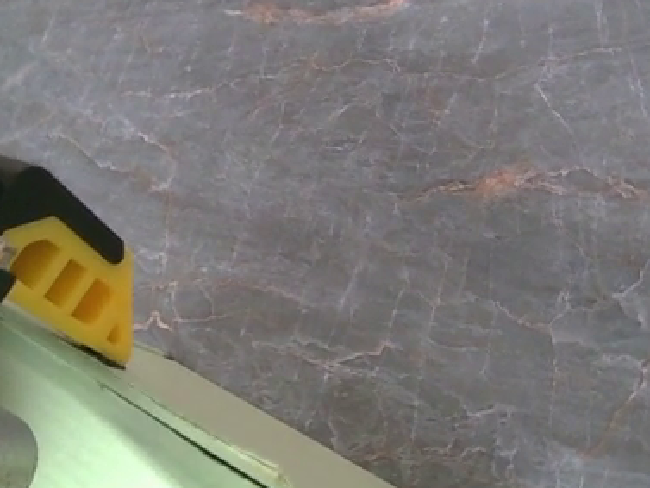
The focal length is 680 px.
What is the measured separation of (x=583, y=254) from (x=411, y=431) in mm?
84

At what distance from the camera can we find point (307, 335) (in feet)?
0.84

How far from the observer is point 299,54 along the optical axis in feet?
1.06

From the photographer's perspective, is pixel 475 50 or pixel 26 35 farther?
pixel 26 35

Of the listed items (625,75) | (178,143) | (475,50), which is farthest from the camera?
(178,143)

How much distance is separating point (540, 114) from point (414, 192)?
2.20 inches

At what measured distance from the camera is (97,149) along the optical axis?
1.161ft

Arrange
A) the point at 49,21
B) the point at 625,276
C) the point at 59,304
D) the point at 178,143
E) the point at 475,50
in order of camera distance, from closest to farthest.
the point at 59,304 < the point at 625,276 < the point at 475,50 < the point at 178,143 < the point at 49,21

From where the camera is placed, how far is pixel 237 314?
0.27 metres

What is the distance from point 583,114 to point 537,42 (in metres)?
0.04

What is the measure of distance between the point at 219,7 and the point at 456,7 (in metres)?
0.13

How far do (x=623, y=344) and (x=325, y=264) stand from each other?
0.11 m

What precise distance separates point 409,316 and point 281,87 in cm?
13.4

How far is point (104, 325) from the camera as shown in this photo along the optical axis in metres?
0.17

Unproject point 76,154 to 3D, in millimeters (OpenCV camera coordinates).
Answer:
(-128, -46, 359)

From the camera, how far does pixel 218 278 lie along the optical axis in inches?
11.20

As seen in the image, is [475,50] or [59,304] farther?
[475,50]

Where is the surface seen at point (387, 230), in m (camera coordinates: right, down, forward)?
(0.024, -0.005, 0.260)

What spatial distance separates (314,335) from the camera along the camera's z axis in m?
0.25

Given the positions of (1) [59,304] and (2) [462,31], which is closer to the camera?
(1) [59,304]

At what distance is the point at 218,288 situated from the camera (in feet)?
0.93

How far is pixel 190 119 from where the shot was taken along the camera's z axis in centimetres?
33.4

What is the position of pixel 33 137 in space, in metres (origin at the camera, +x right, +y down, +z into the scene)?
(-0.160, -0.058, 0.381)
